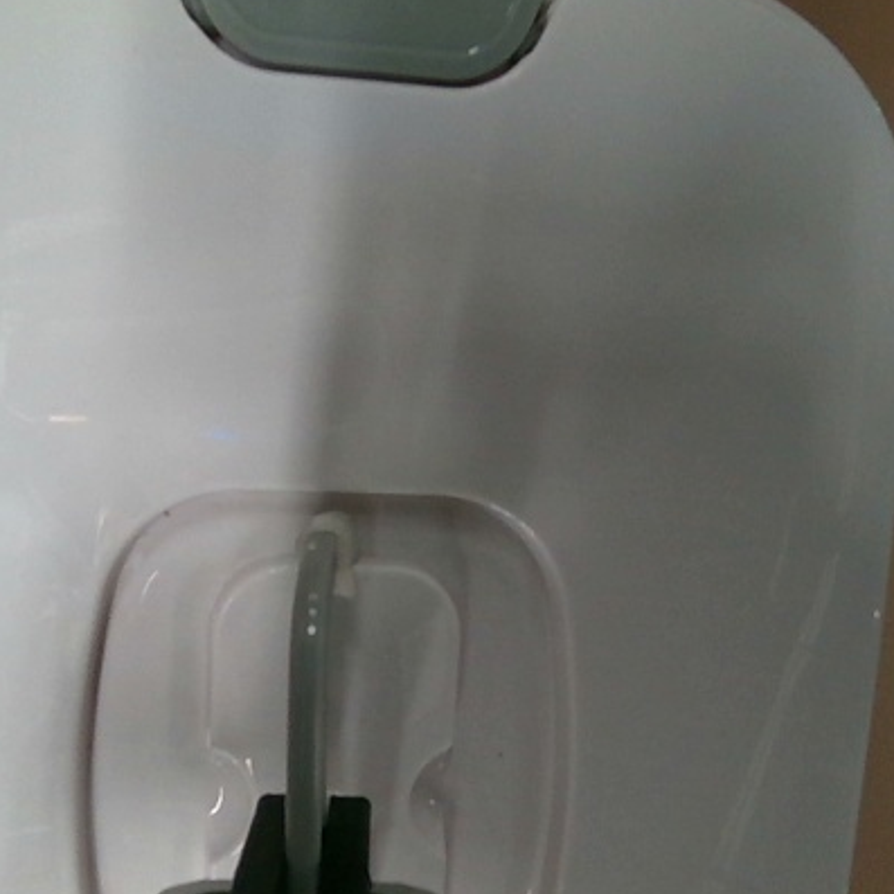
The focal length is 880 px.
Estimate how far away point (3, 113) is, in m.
0.164
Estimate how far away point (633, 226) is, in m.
0.185
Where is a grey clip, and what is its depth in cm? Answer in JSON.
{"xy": [372, 16], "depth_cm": 16.6}
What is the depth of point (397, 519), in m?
0.193
